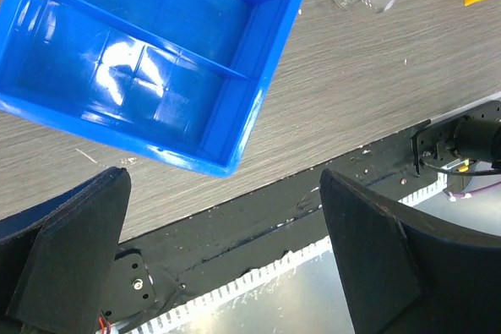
Prompt: Would you say the blue divided tray near column 135, row 41 is less than 0.11 meters from the gripper's fingertips? Answer yes or no.
Response: no

